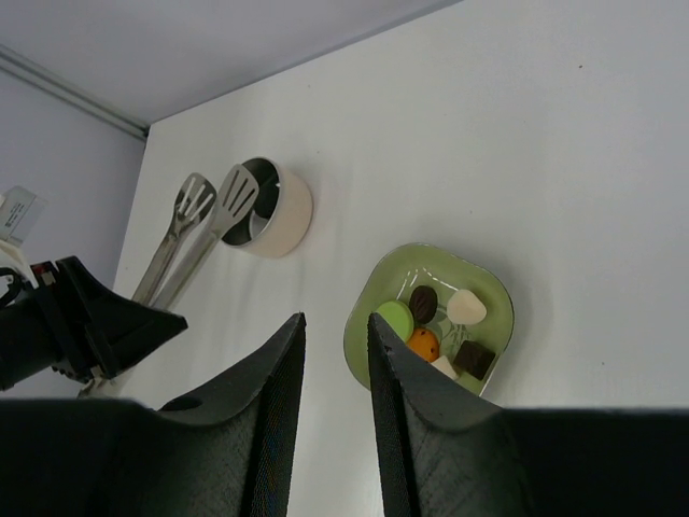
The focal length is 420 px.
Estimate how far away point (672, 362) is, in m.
0.29
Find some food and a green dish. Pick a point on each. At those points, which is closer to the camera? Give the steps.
Food: at (424, 301), depth ≈ 39.8 cm
Green dish: at (503, 312), depth ≈ 34.0 cm
Compare the depths: 34.0 < 39.8
Answer: green dish
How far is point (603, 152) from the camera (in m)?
0.35
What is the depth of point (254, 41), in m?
0.60
